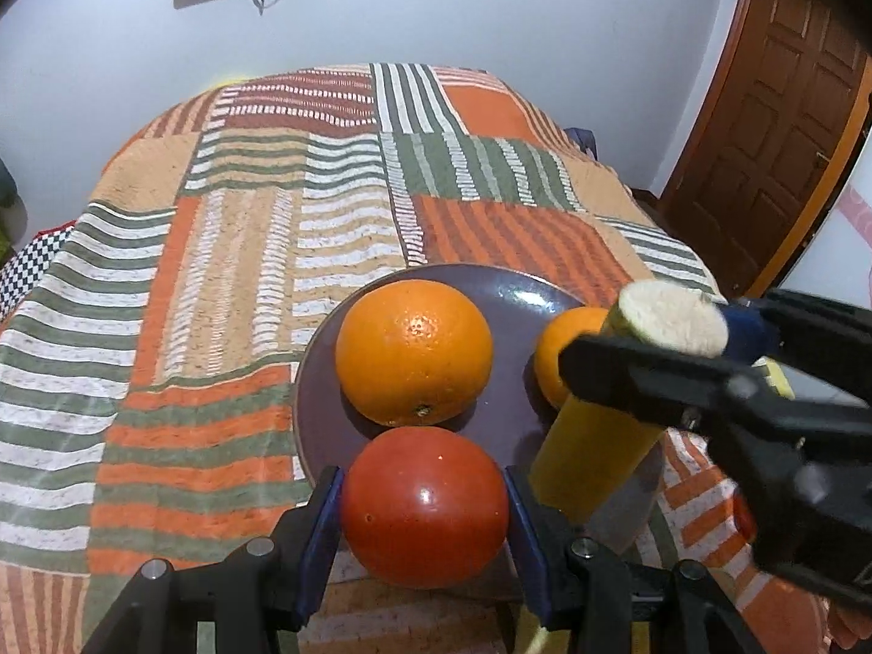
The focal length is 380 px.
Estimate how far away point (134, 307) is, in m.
0.205
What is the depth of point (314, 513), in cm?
9.0
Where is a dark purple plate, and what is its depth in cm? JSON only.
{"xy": [510, 297], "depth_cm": 22.8}
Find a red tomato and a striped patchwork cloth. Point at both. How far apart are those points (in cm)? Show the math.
Red tomato: pixel (424, 505), depth ≈ 8.9 cm
Striped patchwork cloth: pixel (229, 279), depth ≈ 22.6 cm
Gap across the image ≈ 16.7 cm
Depth gap = 22.6 - 8.9 = 13.7 cm
Total distance = √(gap across the image² + depth gap²) = √(16.7² + 13.7²) = 21.6 cm
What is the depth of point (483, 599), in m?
0.129
